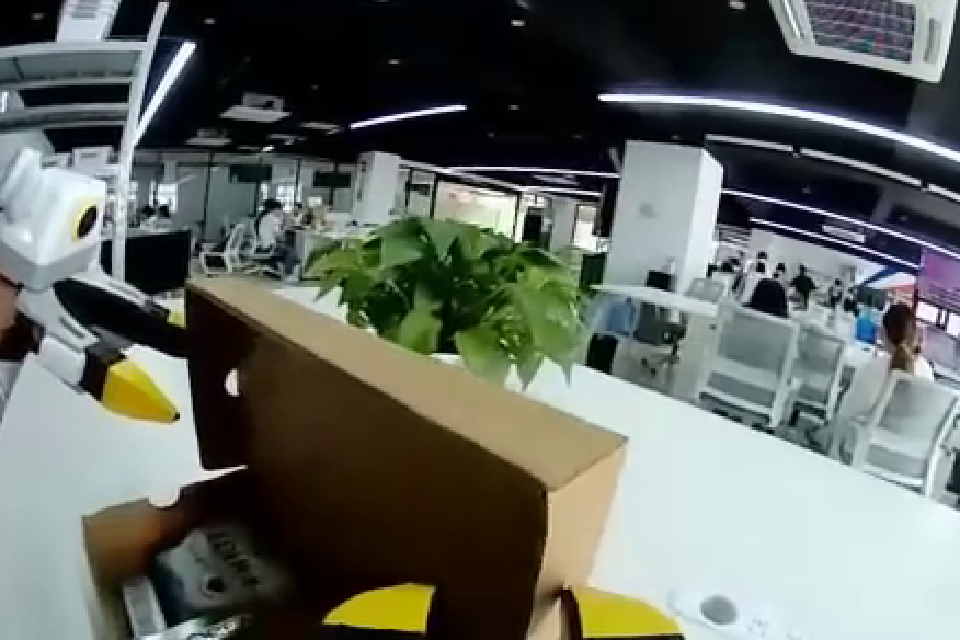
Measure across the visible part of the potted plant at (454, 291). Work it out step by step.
Real span ≈ 35.0 cm
Opposite edges: (336, 248), (581, 338)
Apparent span = √((581 - 336)² + (338 - 248)²) = 261 px
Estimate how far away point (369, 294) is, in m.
0.575
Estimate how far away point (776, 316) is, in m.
1.990
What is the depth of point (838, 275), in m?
5.081
